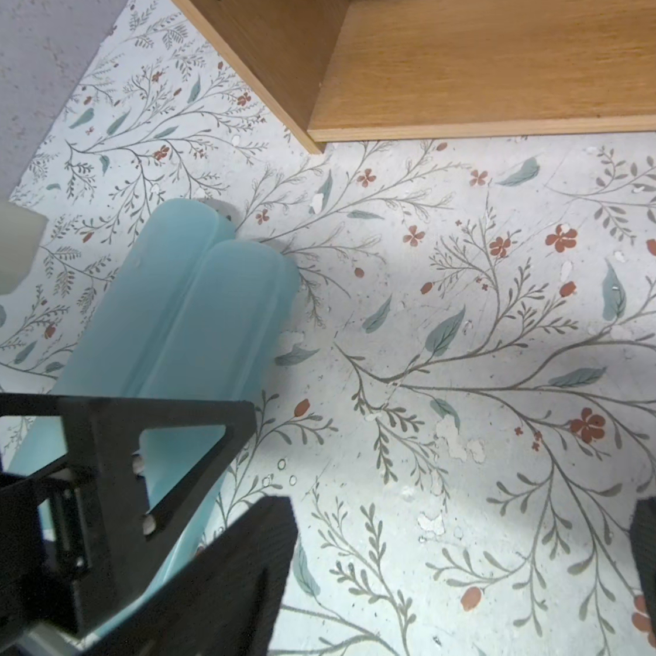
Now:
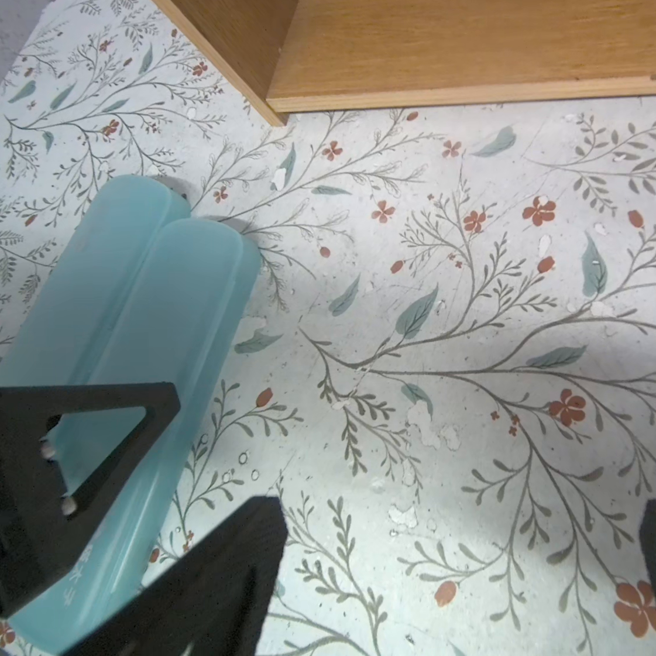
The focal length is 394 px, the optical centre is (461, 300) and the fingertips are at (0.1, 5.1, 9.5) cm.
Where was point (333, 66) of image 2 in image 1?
[369, 100]
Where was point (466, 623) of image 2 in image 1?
[490, 627]
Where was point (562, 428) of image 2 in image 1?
[583, 445]
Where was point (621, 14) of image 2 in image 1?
[640, 55]
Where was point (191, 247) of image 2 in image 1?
[236, 267]
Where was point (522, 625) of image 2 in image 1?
[543, 632]
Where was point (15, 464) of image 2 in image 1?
[109, 478]
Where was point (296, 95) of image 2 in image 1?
[335, 127]
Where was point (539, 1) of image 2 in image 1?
[563, 42]
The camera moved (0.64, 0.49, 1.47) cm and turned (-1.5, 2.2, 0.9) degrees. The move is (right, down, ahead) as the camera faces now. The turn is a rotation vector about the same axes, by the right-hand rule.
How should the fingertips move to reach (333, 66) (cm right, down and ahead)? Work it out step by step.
Same point in image 1: (369, 100)
Lens distortion: small
Without the rotation = (369, 100) rotated by (1.5, -2.2, -0.9) degrees = (348, 86)
Shift in y = 86 - 66 = 20 px
Pixels from centre = 86 - 300 = -214 px
Depth = (focal length * move down - pixels from centre * move ahead) / shift = (394 * 0.49 - (-214) * 1.47) / 20 = (193.06 - (-314.58)) / 20 = 507.64 / 20 = 25.4 cm
Right of the camera: about -8.3 cm
Down from the camera: about -14.1 cm
From the fingertips = (right, down, depth) - fingertips = (-8.3, -14.1, 25.4) - (0.1, 5.1, 9.5) = (-8.4, -19.2, 15.9) cm
Would the fingertips close on that exact spot? no
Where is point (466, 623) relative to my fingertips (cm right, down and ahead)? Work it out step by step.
Same point in image 1: (490, 627)
Lens distortion: small, but non-square pixels can throw off triangulation
Depth: about 16.7 cm
Right of the camera: about 0.2 cm
Down from the camera: about 12.8 cm
From the fingertips = (right, down, depth) - fingertips = (0.2, 12.8, 16.7) - (0.1, 5.1, 9.5) = (0.1, 7.7, 7.2) cm
Would the fingertips close on that exact spot? no
